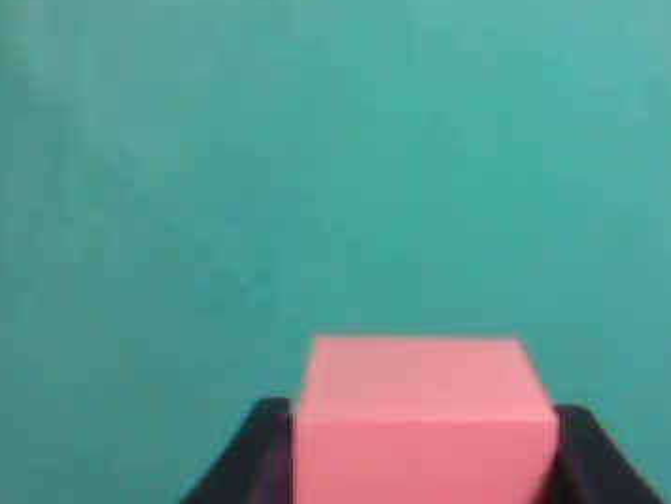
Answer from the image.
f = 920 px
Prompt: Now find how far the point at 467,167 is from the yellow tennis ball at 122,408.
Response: no yellow tennis ball visible

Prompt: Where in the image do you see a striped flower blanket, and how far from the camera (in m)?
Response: can't see any striped flower blanket

Prompt: What depth does the camera see the point at 641,133 at?
Response: 0.260 m

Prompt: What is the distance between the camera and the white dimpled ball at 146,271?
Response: not found

